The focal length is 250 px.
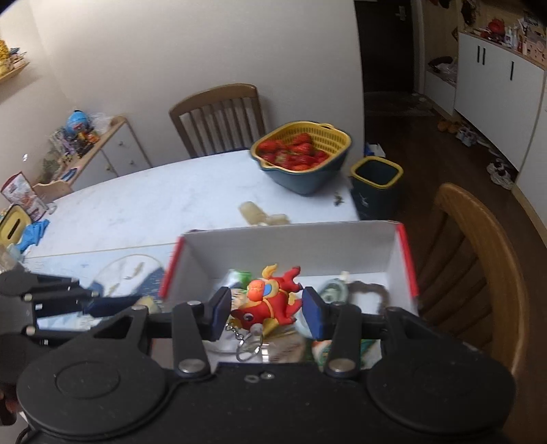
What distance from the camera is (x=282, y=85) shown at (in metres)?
1.11

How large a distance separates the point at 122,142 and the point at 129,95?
26.9 cm

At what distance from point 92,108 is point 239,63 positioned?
92.0 cm

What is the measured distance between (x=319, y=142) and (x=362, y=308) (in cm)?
36.6

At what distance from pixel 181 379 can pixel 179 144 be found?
1512 mm

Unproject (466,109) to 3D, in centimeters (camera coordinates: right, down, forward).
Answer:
(176.5, -110.2, 154.4)

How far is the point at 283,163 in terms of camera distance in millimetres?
461

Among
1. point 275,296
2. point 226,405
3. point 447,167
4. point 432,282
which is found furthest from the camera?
point 447,167

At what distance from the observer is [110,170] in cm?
109.6

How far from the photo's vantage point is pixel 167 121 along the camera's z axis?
124.7 centimetres

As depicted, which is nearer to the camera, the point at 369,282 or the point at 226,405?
the point at 226,405

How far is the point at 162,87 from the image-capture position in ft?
3.58

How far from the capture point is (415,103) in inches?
85.01

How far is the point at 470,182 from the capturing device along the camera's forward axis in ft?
4.52

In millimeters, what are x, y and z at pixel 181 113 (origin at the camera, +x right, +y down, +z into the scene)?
(-433, -597, 1124)

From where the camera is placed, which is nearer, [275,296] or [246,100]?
[275,296]

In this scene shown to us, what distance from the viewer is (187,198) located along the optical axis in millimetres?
570

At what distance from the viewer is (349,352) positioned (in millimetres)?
62

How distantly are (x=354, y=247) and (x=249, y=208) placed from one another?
0.23 m

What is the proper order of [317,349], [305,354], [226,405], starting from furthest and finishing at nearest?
1. [305,354]
2. [317,349]
3. [226,405]

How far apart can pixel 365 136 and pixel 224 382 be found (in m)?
2.23

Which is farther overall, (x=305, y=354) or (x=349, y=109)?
(x=349, y=109)

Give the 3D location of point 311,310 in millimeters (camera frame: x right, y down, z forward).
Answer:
(20, 36, 114)
